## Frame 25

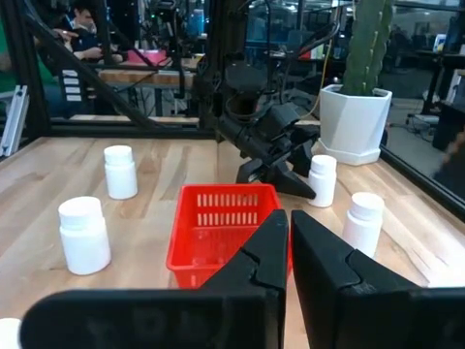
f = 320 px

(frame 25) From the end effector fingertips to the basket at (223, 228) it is 0.303 m.
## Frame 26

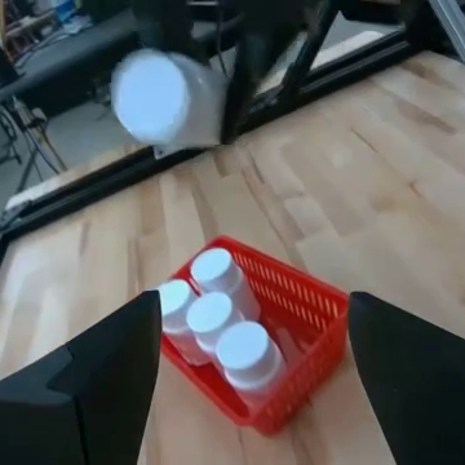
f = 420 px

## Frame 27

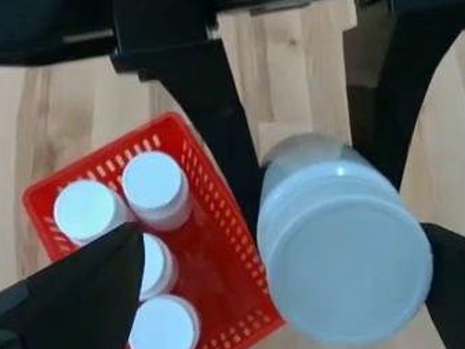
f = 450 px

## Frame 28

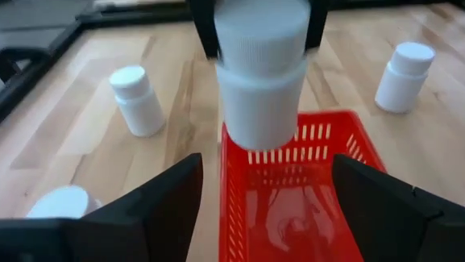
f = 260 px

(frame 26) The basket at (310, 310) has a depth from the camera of 0.328 m.
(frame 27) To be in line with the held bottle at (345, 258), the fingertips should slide 0.012 m right.
